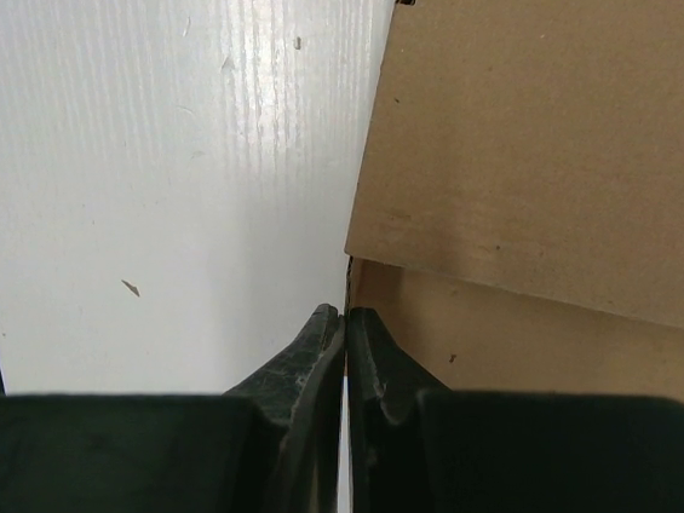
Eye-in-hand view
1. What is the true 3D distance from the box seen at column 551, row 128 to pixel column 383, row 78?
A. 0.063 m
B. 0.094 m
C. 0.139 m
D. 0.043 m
D
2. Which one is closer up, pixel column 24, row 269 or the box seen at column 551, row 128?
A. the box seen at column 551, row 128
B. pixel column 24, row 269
A
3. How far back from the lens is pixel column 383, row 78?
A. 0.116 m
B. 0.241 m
A
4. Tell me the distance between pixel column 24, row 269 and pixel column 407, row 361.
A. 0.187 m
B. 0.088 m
A
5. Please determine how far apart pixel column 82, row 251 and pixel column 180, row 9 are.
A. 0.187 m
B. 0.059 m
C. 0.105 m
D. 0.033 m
C
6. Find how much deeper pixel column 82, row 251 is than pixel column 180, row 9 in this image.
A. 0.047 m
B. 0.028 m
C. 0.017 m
B
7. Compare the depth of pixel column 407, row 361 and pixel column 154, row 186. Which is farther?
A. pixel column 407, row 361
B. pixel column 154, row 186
B
